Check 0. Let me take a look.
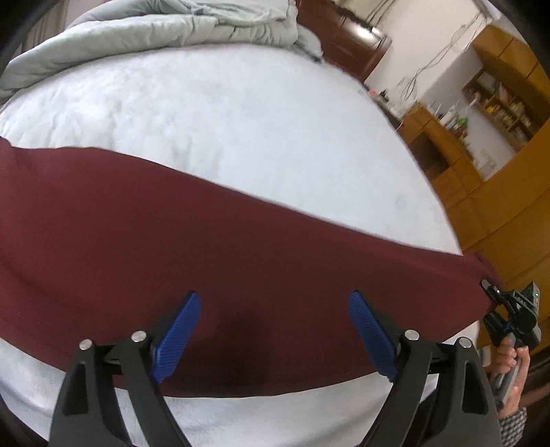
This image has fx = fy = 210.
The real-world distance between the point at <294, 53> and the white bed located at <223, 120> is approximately 101.1 centimetres.
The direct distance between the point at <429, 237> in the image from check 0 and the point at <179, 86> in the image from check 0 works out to 66.4 centimetres.
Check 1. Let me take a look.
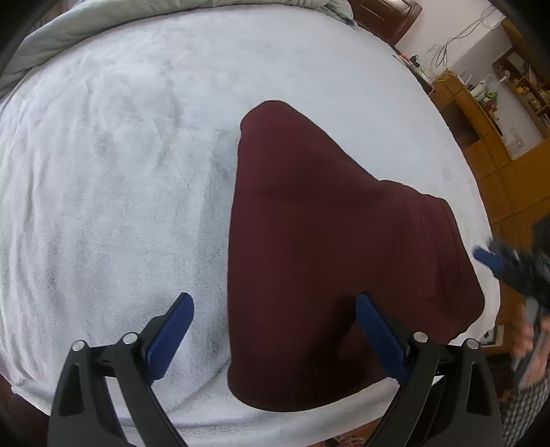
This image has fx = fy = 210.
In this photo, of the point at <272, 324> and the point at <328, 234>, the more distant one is the point at <328, 234>.
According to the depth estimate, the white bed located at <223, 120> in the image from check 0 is 31.0 centimetres from the camera.
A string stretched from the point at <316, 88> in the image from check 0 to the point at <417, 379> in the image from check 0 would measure 85.4 centimetres.
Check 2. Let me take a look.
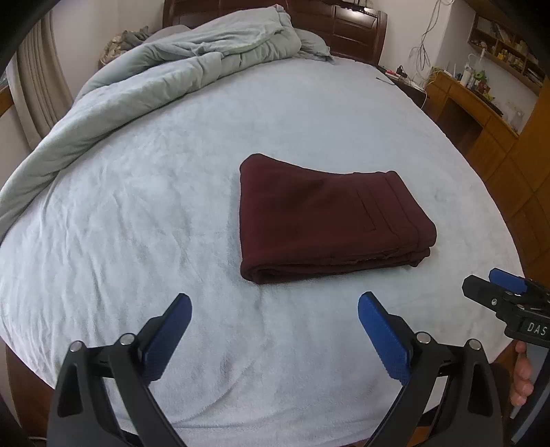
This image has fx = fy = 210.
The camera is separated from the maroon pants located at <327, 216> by 28.9 centimetres.
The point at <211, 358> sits 22.5 centimetres from the camera.
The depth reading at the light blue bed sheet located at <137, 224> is 31.5 centimetres.
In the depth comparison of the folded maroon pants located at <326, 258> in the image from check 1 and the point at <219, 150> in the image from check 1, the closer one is the folded maroon pants located at <326, 258> in the image from check 1.
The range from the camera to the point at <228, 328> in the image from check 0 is 14.3 centimetres.
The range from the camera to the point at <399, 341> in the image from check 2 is 6.8 centimetres.
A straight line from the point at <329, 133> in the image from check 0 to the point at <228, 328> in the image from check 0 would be 46.2 centimetres long.
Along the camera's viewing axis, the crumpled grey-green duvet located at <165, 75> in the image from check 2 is 50.0 centimetres out.
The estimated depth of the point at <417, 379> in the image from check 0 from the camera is 4.3 centimetres.
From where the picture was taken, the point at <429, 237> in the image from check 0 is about 42.5 centimetres away.
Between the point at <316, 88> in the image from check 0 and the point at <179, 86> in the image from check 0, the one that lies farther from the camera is the point at <316, 88> in the image from check 0.
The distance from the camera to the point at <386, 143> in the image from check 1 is 31.6 centimetres.
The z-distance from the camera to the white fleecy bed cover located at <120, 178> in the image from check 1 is 14.3 centimetres.
